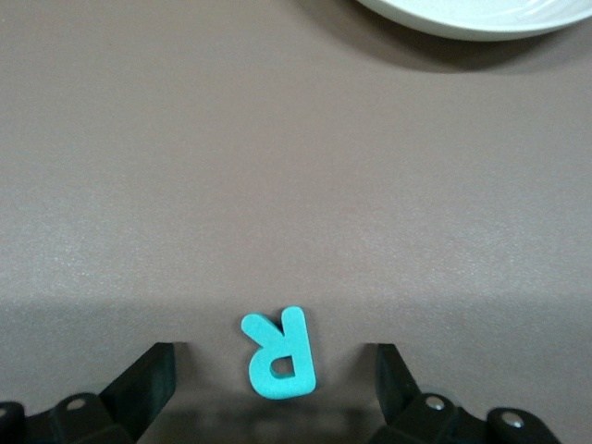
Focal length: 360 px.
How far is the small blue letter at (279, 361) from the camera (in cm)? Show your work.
Actual size ≈ 2.8 cm
Endpoints: (273, 323), (286, 397)
Apparent size = √((286 − 273)² + (397 − 323)²) = 75 px
Depth = focal length × actual size / apparent size = 360 × 2.8 / 75 = 13.4 cm
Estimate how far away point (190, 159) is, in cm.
16.0
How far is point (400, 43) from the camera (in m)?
0.176
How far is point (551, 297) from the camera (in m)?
0.155
